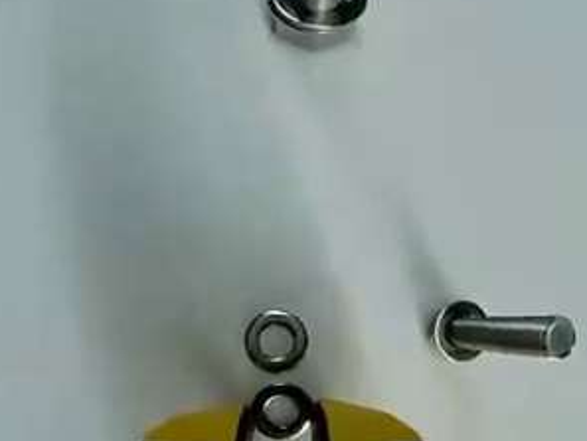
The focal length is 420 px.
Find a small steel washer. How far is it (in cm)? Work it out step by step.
Position in the image: (267, 321)
Edge pixels: (254, 318), (297, 362)
Size in pixels = √((297 − 254)² + (362 − 318)²) = 62 px
True size ≈ 2.0 cm
Depth = focal length × true size ÷ size in pixels = 420 × 2.0 ÷ 62 = 13.5 cm
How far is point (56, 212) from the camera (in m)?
0.141
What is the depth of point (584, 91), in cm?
14.7
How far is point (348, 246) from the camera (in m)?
0.136
